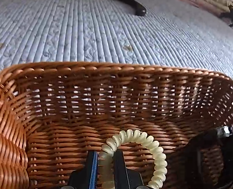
The black wristband at column 200, row 165 — depth?
A) 32.1 inches B) 10.0 inches C) 5.6 inches D) 17.9 inches
C
The brown wicker basket at column 0, row 130 — depth?
A) 4.4 inches B) 2.3 inches
A
Pixel column 70, row 39 — depth?
A) 11.8 inches B) 5.8 inches C) 23.8 inches
A
Pixel column 122, row 128 — depth?
A) 2.5 inches B) 1.4 inches C) 4.2 inches D) 7.1 inches
D
Pixel column 87, row 151 — depth?
A) 10.9 inches B) 1.8 inches C) 3.3 inches D) 6.0 inches
D
Pixel column 155, row 38 — depth?
A) 8.4 inches B) 15.1 inches C) 2.6 inches D) 4.7 inches
B
Please report the distance between the lens and pixel column 9, row 148.
A) 2.6 inches B) 4.4 inches C) 1.6 inches D) 0.9 inches
B
